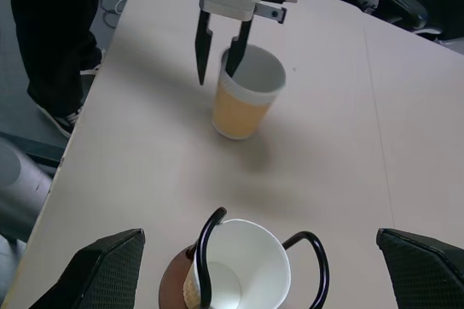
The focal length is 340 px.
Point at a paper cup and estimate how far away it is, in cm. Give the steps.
Position in the image: (245, 96)
Opposite edges: (217, 88), (275, 98)
Size in pixels = √((275 - 217)² + (98 - 88)²) = 59 px
Real size ≈ 6.0 cm
Depth = focal length · real size / size in pixels = 340 · 6.0 / 59 = 34.6 cm
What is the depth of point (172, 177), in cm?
35.2
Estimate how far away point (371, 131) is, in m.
0.486
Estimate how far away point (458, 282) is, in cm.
6.9
